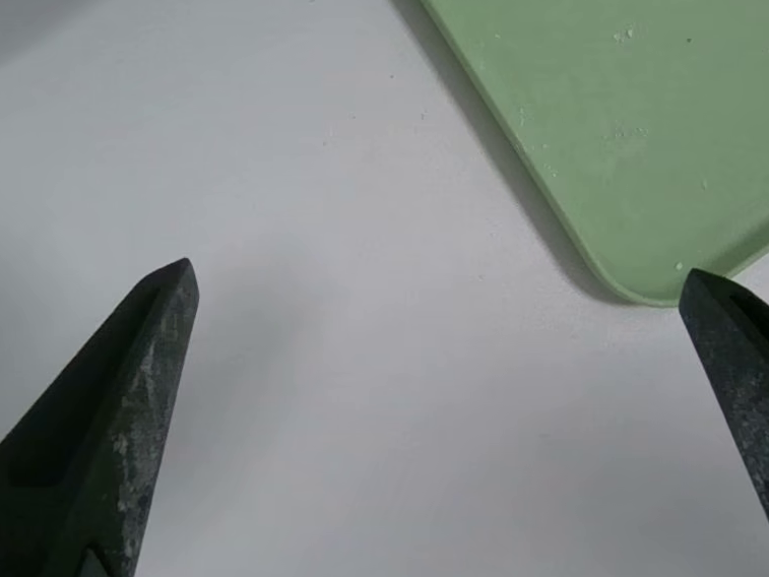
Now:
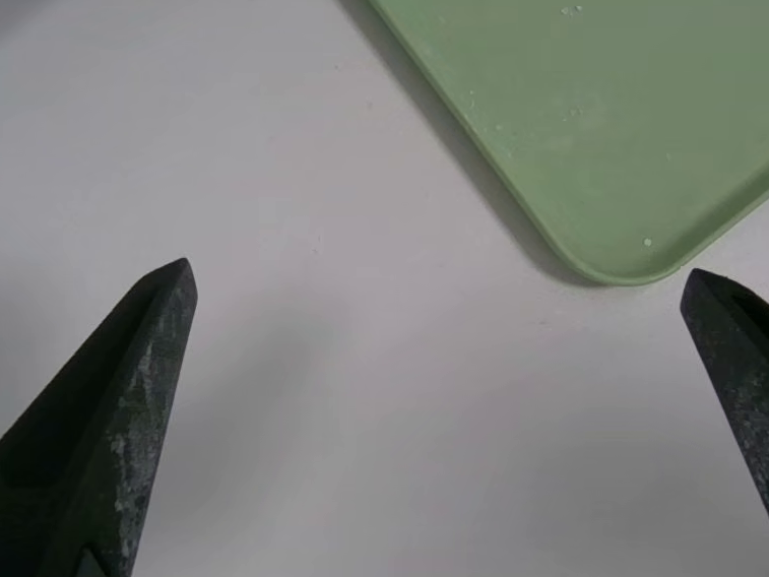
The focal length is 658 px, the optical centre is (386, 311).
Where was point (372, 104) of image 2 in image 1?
[423, 114]
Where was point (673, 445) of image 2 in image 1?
[688, 460]
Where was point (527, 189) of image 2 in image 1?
[568, 207]
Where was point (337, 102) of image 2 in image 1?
[389, 110]
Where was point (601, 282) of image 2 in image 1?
[632, 302]
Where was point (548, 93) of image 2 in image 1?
[594, 115]
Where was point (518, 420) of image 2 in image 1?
[544, 429]
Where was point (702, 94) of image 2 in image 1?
[742, 125]
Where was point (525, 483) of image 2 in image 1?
[547, 489]
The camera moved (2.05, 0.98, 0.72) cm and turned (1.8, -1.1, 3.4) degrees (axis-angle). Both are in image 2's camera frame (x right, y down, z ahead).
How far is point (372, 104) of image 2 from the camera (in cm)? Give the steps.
Same point in image 1: (423, 114)
Lens distortion: small
Corrected for the turn = (423, 114) rotated by (-1.8, 1.1, -3.4) degrees = (424, 134)
Disparity in x = 424 − 372 = 52 px
Pixels from centre = 424 − 386 = 38 px
Depth = (focal length × move right − pixels from centre × move ahead) / disparity = (658 × 2.05 − 38 × 0.72) / 52 = (1348.9 − 27.36) / 52 = 1321.54 / 52 = 25.4 cm
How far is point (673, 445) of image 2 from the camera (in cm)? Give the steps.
Same point in image 1: (688, 460)
Lens distortion: small
Corrected for the turn = (688, 460) rotated by (-1.8, 1.1, -3.4) degrees = (715, 464)
Disparity in x = 715 − 673 = 42 px
Pixels from centre = 715 − 386 = 329 px
Depth = (focal length × move right − pixels from centre × move ahead) / disparity = (658 × 2.05 − 329 × 0.72) / 42 = (1348.9 − 236.88) / 42 = 1112.02 / 42 = 26.5 cm
